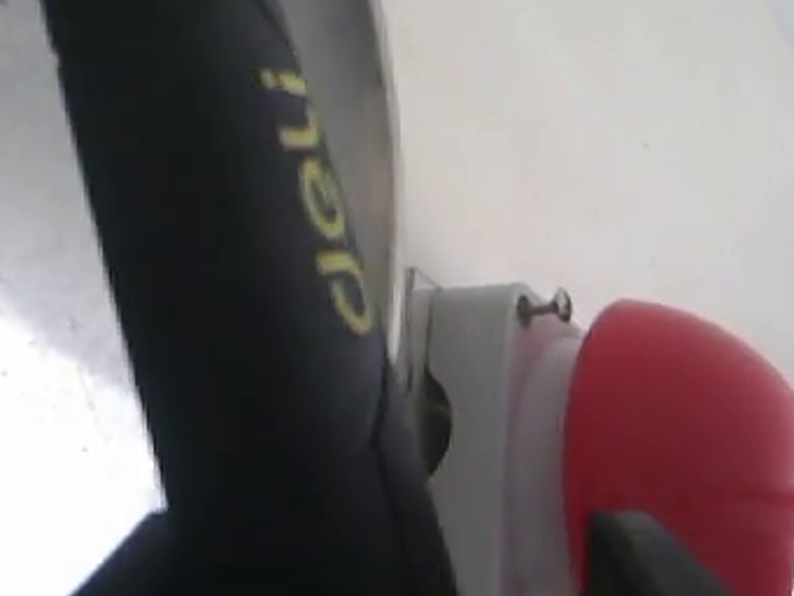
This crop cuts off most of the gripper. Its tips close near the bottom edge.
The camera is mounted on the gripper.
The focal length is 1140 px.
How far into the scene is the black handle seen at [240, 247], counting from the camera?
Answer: 8.9 centimetres
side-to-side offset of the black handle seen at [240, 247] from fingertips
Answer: 1.4 centimetres to the left
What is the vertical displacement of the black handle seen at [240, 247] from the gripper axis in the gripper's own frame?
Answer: 4.4 centimetres up
